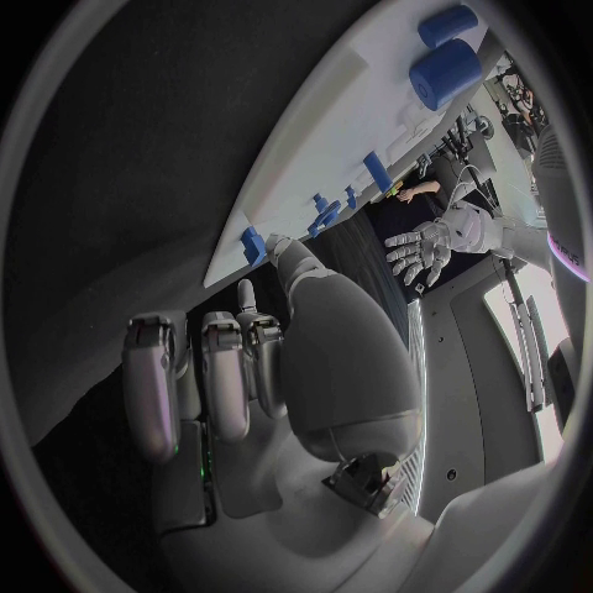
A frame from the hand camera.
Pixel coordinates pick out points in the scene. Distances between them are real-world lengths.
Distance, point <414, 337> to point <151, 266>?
9.5 feet.
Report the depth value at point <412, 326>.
7.6 feet.
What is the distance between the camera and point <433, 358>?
5.2 feet.
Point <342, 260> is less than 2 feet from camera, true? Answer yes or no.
No.
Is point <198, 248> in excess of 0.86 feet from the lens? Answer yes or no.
No.
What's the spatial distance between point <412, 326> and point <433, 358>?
2.6 feet.
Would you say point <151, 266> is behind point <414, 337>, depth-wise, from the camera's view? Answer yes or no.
No.
